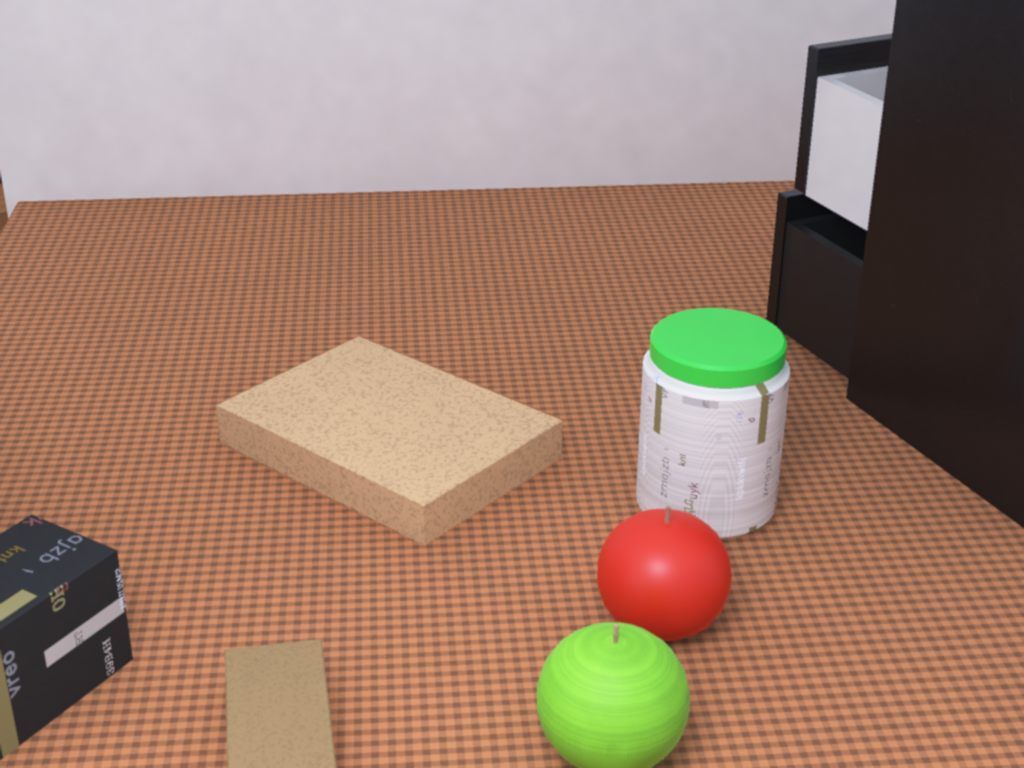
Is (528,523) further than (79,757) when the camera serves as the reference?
Yes

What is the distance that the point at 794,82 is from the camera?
4.705 ft

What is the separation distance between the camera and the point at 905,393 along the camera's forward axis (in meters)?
1.034

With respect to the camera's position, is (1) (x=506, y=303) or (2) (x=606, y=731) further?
(1) (x=506, y=303)

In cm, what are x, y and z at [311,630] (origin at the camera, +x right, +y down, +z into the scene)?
(-11.4, 14.0, 85.8)

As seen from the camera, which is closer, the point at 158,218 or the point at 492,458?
the point at 492,458

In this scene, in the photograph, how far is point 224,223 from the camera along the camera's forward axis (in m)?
1.380

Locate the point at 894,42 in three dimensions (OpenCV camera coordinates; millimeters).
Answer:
(245, -219, 970)

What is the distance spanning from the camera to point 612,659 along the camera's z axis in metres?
0.729

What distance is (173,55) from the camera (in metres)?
1.372

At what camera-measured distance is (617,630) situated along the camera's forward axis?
73.4 cm

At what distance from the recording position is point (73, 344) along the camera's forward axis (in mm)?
1167

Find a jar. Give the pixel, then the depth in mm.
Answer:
(713, 418), 891 mm

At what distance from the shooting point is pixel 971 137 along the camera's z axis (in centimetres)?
92.3

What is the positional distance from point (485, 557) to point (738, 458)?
0.164 m

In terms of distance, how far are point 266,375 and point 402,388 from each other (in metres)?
0.134

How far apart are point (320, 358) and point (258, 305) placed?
0.168m

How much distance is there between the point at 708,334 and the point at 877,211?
18.6cm
